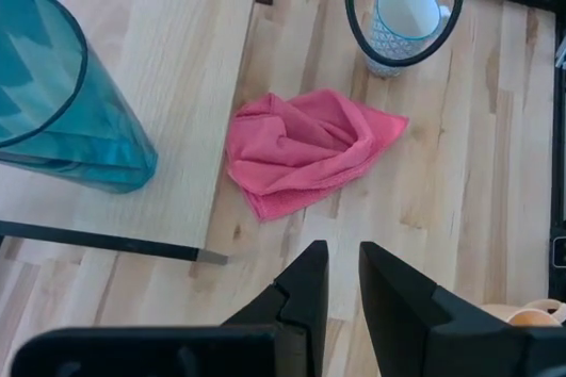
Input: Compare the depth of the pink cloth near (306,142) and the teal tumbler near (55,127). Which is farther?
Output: The pink cloth.
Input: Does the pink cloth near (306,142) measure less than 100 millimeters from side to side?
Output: No.
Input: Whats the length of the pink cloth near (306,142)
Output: 222 millimeters.
